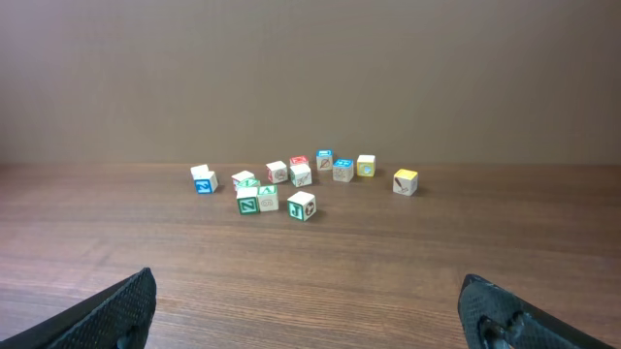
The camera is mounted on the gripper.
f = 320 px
**With the gripper opened to 10 cm, will the whitish wooden cube at (301, 203) fit between the fingers? (yes/no)**
Yes.

**What depth does the camera see the whitish wooden cube at (301, 203) at? Reply in plain English.**
The distance between the camera and the whitish wooden cube at (301, 203) comes out to 45.6 cm.

